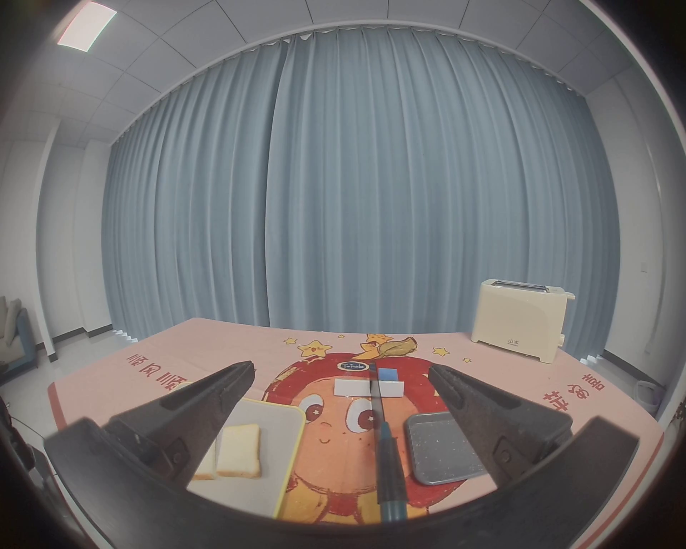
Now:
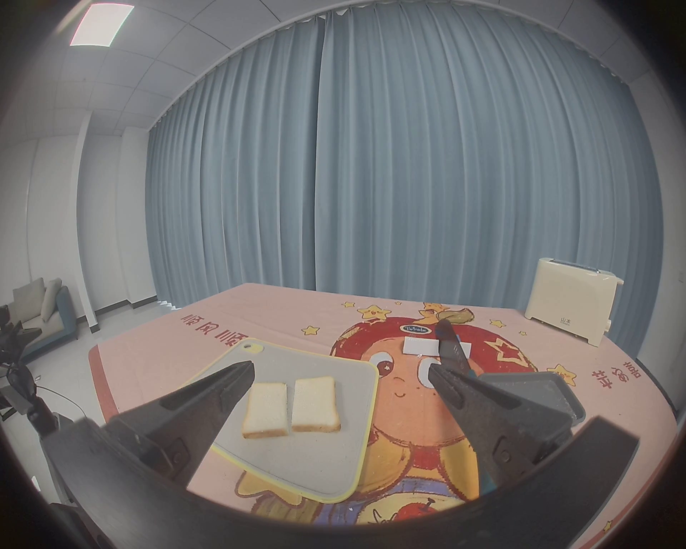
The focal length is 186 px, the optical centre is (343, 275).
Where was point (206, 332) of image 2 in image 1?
[149, 374]
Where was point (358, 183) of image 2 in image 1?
[308, 211]
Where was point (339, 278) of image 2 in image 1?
[292, 306]
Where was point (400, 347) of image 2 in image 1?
[332, 389]
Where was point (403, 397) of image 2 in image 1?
[328, 443]
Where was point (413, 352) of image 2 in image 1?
[345, 393]
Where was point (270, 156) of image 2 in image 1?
[223, 181]
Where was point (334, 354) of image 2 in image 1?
[266, 398]
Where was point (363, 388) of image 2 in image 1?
[288, 435]
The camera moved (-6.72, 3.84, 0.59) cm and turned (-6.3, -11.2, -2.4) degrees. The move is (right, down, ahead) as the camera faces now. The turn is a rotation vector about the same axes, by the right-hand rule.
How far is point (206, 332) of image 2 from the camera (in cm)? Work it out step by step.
Same point in image 1: (149, 374)
Lens distortion: too large to triangulate
Depth ≈ 33.9 cm
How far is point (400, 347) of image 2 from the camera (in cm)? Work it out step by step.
Same point in image 1: (332, 389)
Lens distortion: too large to triangulate
Depth ≈ 31.1 cm
